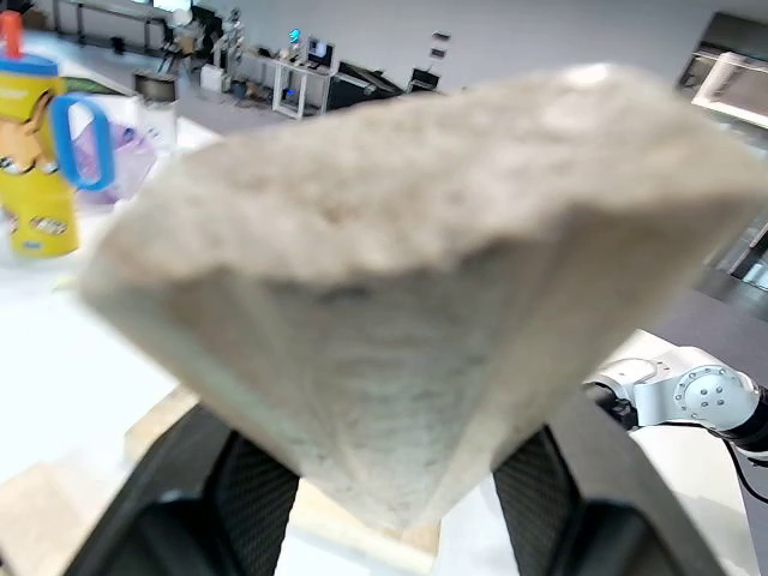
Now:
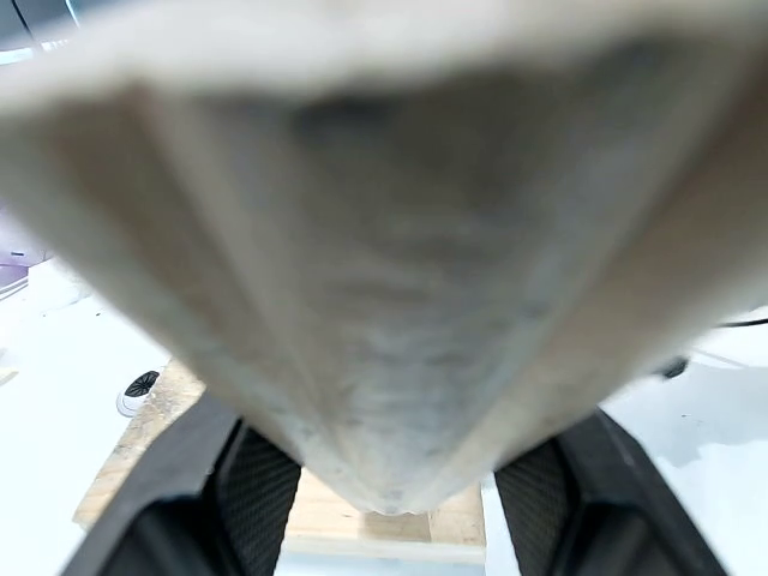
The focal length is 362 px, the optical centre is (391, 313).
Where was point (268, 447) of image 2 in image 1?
on the gripper
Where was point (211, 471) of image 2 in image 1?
on the gripper
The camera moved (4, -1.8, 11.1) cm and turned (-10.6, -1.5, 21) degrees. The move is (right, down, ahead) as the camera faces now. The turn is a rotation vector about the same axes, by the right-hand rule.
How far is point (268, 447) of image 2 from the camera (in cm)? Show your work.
Match in image 1: it moves with the camera, so can't triangulate
Depth by eye ≈ 6.8 cm
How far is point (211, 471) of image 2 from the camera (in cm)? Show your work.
Match in image 1: it moves with the camera, so can't triangulate
Depth by eye ≈ 5.5 cm
